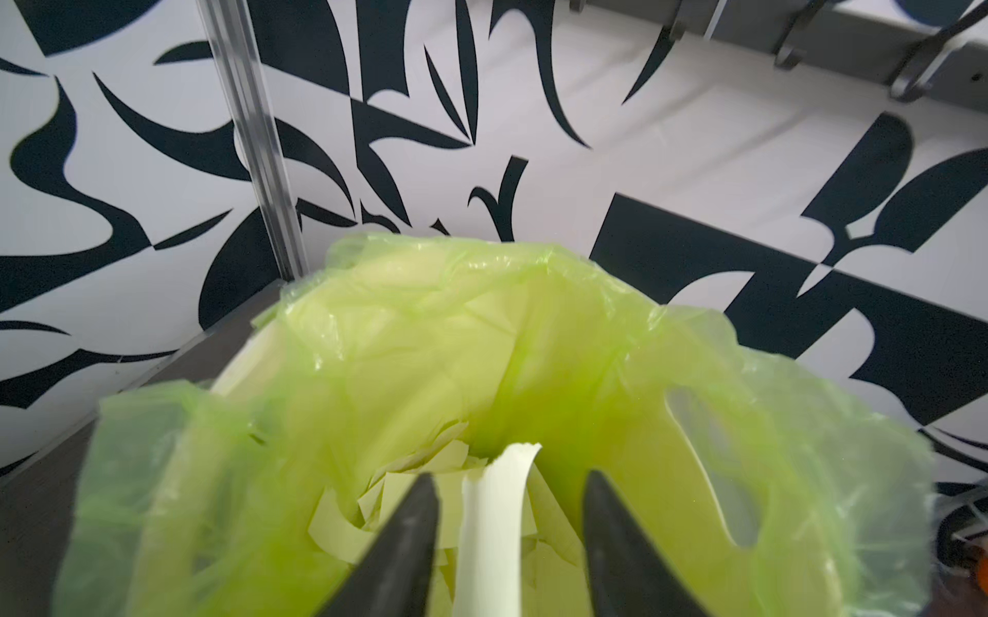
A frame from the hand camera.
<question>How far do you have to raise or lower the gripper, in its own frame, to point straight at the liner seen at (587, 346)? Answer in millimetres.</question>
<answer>Move the gripper 54 mm down.</answer>
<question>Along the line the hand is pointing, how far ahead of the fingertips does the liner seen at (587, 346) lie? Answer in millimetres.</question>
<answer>The liner seen at (587, 346) is 144 mm ahead.</answer>
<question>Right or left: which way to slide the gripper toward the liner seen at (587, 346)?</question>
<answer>I'm going with right.</answer>
